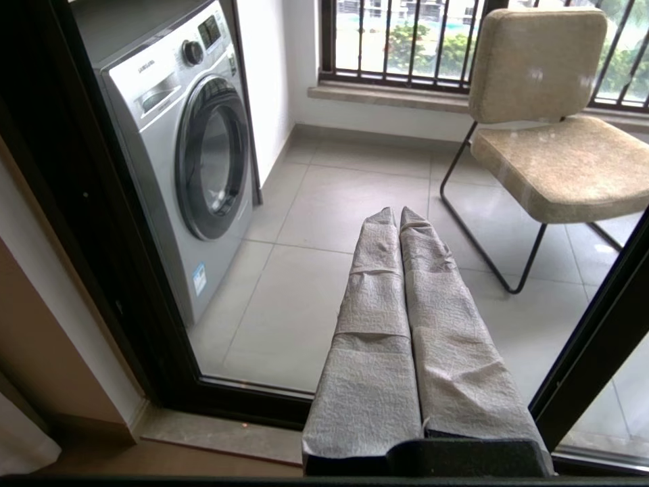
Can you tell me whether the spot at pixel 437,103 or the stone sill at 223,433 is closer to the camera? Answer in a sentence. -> When the spot at pixel 437,103 and the stone sill at 223,433 are compared by distance to the camera, the closer is the stone sill at 223,433.
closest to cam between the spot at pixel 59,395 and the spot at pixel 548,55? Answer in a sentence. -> Of the spot at pixel 59,395 and the spot at pixel 548,55, the shallower in depth is the spot at pixel 59,395.
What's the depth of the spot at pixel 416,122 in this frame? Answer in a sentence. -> The spot at pixel 416,122 appears at a camera distance of 2.17 m.
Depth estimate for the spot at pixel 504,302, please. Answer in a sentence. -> The picture puts the spot at pixel 504,302 at a depth of 1.51 m.
